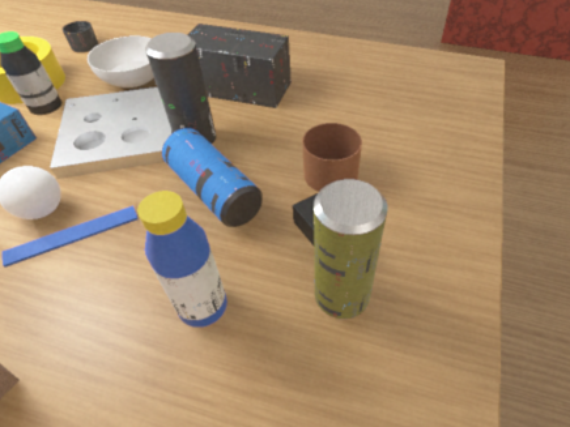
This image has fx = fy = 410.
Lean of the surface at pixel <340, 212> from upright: 90 degrees
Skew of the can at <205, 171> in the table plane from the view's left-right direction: 52 degrees
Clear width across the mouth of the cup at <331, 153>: 0.065 meters
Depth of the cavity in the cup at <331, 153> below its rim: 0.050 meters
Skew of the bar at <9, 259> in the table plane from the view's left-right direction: 26 degrees
